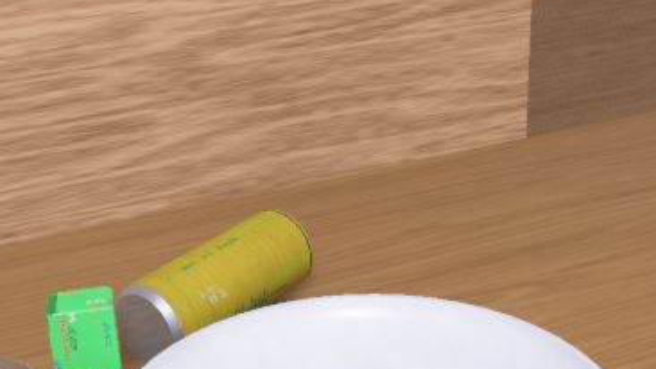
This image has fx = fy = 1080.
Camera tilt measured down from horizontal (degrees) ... 21
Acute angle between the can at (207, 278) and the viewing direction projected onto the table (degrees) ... 35
